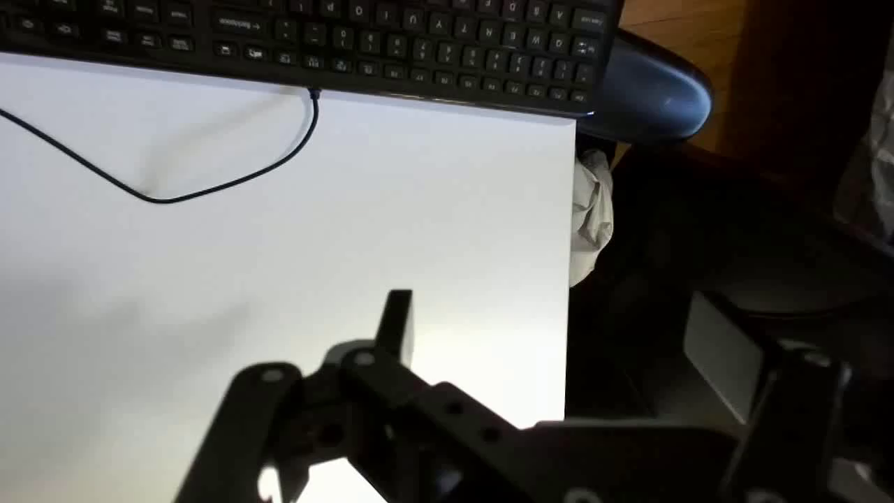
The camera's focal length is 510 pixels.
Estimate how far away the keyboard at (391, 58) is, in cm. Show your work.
Physical span ≈ 38.0 cm
Endpoints: (66, 58), (607, 58)
Span in pixels = 607 - 66 = 541 px
Depth = focal length * physical span / span in pixels = 510 * 38.0 / 541 = 35.8 cm
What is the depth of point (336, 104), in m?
0.400
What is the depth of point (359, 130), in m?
0.414
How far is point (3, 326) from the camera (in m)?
0.427
